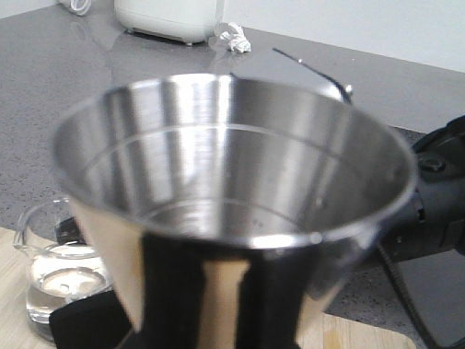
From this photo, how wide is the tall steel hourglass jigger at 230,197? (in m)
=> I'd put it at 0.051 m.
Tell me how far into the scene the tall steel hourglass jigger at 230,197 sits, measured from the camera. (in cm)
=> That's 11.5 cm.
